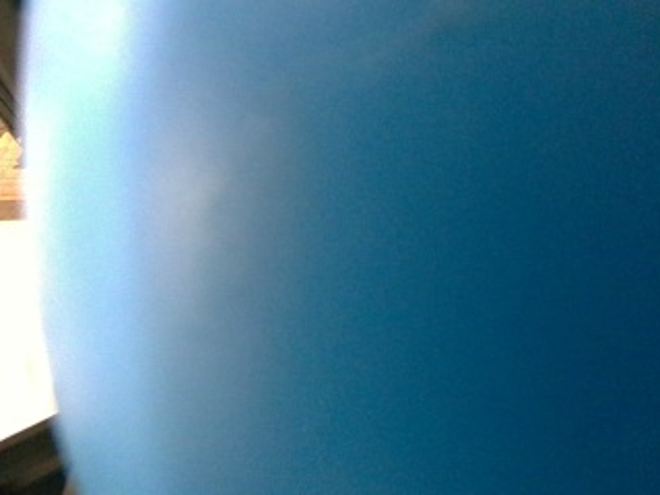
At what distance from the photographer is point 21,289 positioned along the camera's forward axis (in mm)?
358

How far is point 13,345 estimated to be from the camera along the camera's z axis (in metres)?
0.33

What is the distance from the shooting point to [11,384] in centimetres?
31.2

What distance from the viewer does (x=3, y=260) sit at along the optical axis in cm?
36.6
